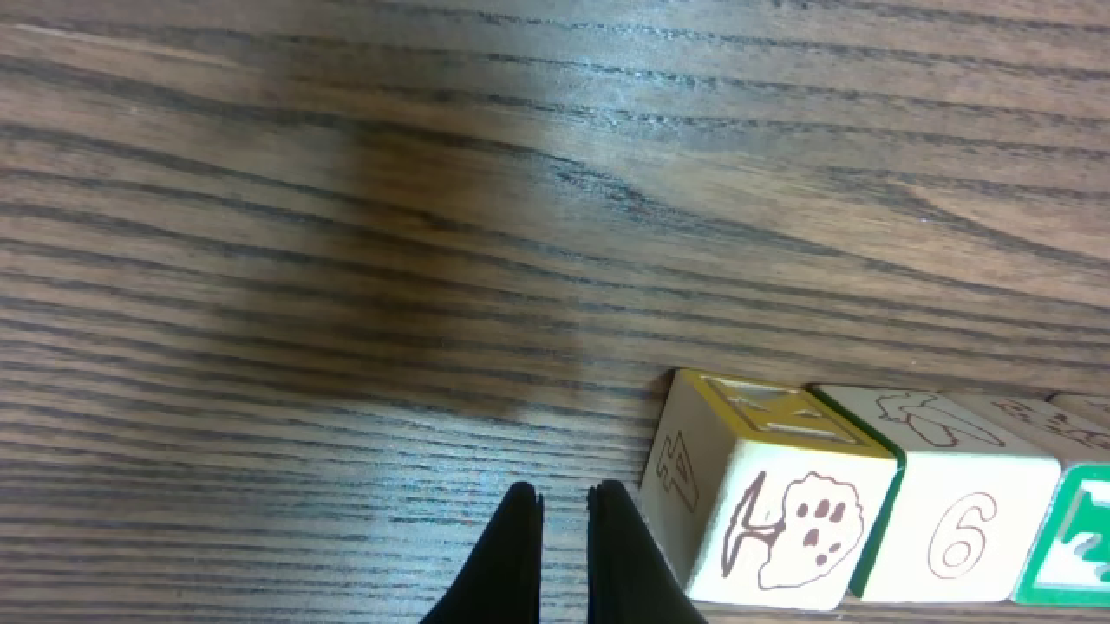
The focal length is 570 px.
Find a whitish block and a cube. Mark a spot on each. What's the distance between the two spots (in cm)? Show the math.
Whitish block: pixel (1065, 578), depth: about 10.2 cm
Cube: pixel (769, 475), depth: about 8.7 cm
Gap across the image: about 6.4 cm
Depth gap = 10.2 - 8.7 = 1.5 cm
Distance = sqrt(gap across the image^2 + depth gap^2) = sqrt(6.4^2 + 1.5^2) = 6.6 cm
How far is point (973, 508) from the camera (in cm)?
9.5
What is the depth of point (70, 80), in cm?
8.5
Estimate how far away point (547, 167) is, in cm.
9.9
